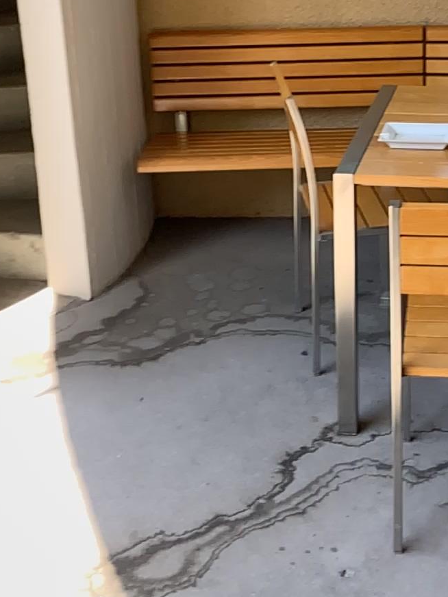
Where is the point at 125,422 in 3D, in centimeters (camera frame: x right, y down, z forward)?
(-27, 33, 310)

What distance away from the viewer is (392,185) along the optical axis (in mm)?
2271

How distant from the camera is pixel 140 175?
157 inches

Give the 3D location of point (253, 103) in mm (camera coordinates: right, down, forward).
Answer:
(110, -747, 4178)

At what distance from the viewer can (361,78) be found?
4.09 meters

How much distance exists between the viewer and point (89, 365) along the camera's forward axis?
3.41 meters

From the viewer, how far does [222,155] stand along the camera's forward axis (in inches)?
154

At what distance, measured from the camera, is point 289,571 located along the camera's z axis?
2.48 m

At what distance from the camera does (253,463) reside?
113 inches

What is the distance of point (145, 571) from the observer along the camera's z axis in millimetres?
2518

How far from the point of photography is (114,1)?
12.3 feet
